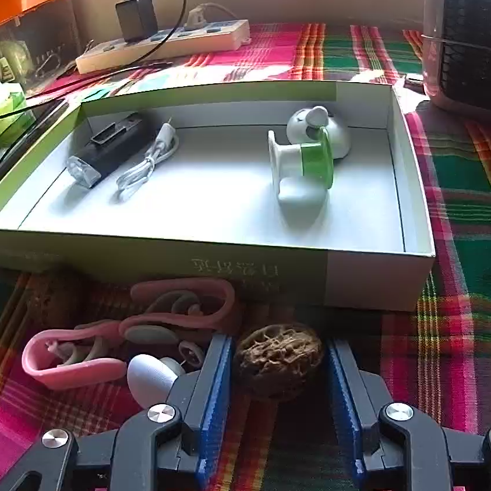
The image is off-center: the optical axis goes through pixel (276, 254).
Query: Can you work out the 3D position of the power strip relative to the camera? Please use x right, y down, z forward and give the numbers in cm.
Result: (-8.4, -26.0, 37.5)
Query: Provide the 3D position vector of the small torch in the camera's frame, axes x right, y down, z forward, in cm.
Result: (-11.3, -6.7, 21.1)
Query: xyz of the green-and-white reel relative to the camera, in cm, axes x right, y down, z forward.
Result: (1.4, -4.7, 17.5)
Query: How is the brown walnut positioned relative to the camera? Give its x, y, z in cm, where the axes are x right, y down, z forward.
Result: (0.1, 3.4, 10.6)
